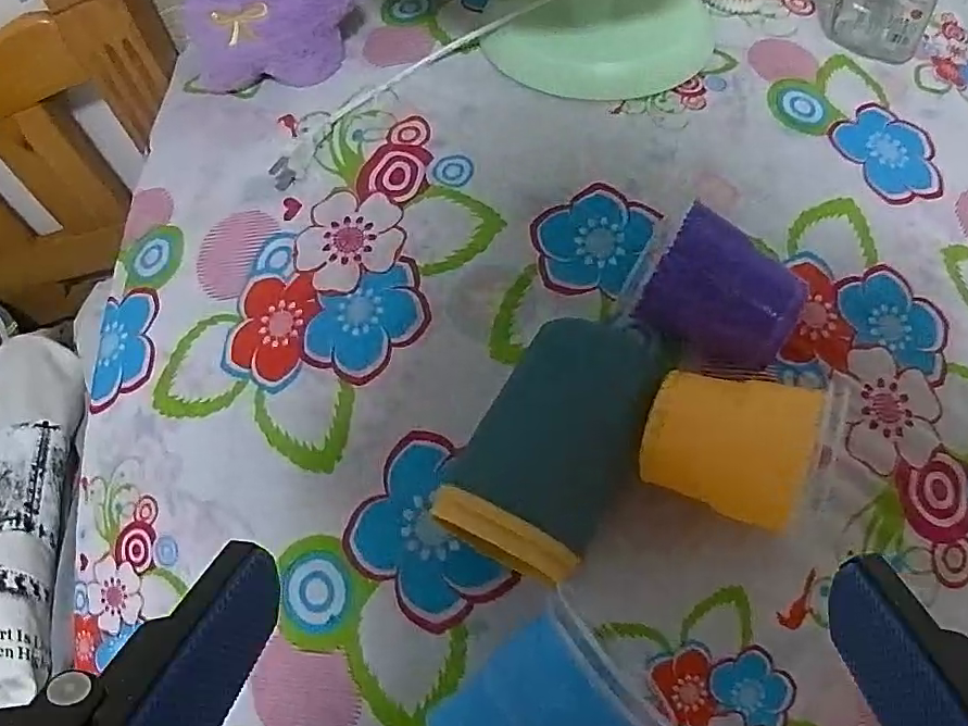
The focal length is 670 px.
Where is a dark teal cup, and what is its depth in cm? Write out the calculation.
Position in the image: (552, 436)
Edges: (496, 398), (627, 479)
Span in pixels = sqrt((627 - 496)^2 + (479 - 398)^2) = 154 px
Actual span: about 6.7 cm
Depth = focal length * actual span / span in pixels = 670 * 6.7 / 154 = 29.1 cm
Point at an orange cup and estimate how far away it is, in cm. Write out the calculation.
Position in the image: (731, 448)
Edges: (715, 512), (747, 378)
Span in pixels = sqrt((747 - 715)^2 + (512 - 378)^2) = 138 px
Actual span: about 5.9 cm
Depth = focal length * actual span / span in pixels = 670 * 5.9 / 138 = 28.6 cm
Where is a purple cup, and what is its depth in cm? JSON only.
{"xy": [716, 295], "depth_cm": 30.0}
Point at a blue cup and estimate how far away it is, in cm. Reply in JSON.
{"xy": [531, 701], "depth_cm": 21.9}
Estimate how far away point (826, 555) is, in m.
0.297
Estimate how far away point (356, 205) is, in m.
0.397
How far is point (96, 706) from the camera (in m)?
0.061
